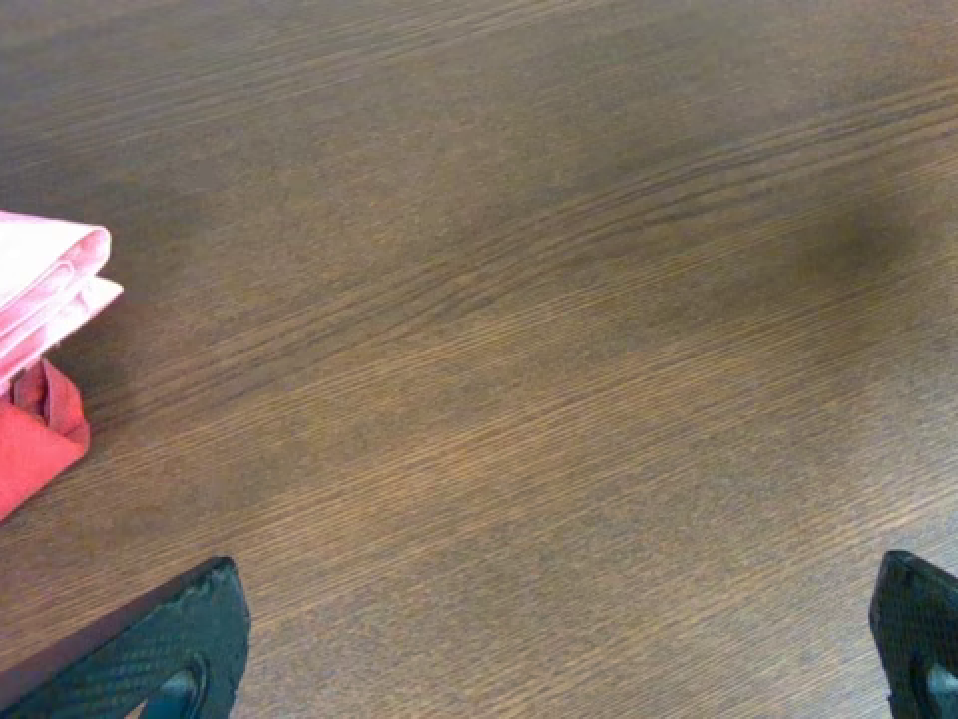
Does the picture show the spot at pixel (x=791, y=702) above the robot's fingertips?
no
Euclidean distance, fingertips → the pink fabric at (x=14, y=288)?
roughly 26.8 cm
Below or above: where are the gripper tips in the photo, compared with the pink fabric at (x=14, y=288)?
below
